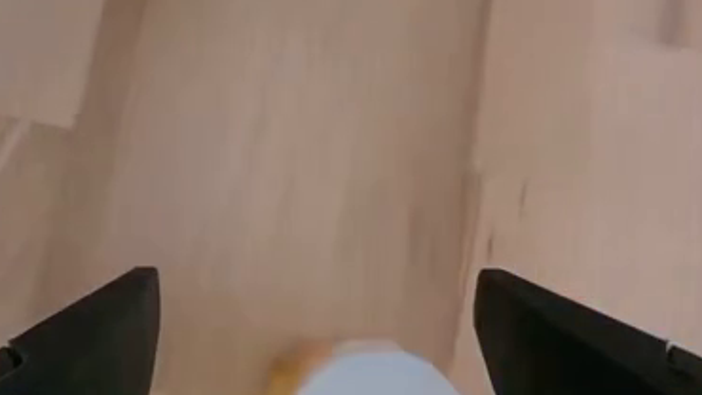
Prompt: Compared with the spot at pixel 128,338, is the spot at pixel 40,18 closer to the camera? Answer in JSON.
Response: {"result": false}

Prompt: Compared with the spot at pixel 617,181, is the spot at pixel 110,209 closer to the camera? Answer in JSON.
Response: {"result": true}

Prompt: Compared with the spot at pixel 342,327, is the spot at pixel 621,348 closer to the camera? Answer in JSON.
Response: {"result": true}

